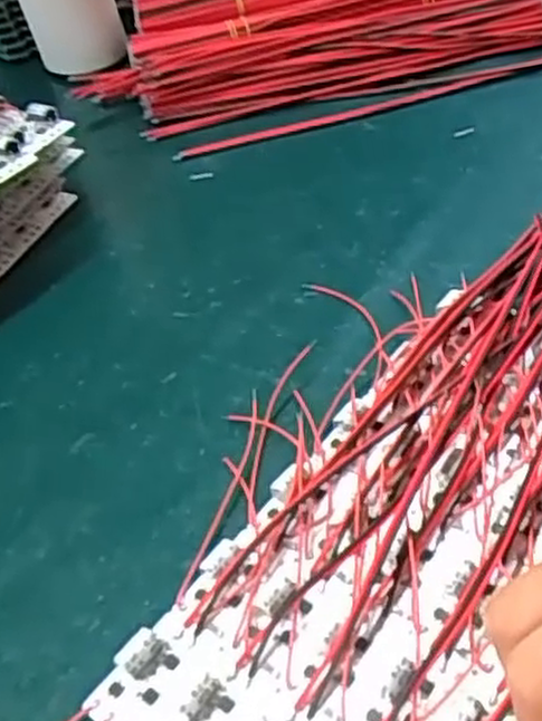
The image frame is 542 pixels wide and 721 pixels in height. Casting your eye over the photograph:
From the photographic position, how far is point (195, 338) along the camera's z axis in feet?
1.38

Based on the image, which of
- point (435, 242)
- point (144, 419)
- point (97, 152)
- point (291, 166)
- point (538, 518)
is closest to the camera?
point (538, 518)

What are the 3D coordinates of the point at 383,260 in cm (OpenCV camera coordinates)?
(6.0, -5.3, 43.3)

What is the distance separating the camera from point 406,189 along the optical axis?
0.47 metres

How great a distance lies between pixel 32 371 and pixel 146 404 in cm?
6.4

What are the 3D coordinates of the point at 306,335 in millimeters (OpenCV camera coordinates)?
(18, -13, 407)

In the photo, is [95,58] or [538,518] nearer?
[538,518]

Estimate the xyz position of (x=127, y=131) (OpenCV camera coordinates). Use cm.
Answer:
(-9.7, -15.8, 58.0)

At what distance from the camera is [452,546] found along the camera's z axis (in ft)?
1.02

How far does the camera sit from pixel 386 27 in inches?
22.71

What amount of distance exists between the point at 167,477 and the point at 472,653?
144mm

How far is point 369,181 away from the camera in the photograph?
1.583 feet

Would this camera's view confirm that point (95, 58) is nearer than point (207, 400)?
No

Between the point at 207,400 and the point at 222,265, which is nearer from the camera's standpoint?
the point at 207,400

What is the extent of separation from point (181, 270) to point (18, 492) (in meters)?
0.14

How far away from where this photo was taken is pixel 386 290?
1.360 ft

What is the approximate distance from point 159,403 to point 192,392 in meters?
0.01

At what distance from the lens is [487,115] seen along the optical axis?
51.2 cm

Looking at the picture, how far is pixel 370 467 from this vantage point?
0.34 m

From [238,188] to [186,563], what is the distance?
251mm

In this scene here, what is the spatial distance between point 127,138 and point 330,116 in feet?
0.46

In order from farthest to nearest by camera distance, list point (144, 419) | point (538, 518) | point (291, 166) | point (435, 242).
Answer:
point (291, 166) > point (435, 242) > point (144, 419) > point (538, 518)

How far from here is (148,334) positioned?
0.43 meters
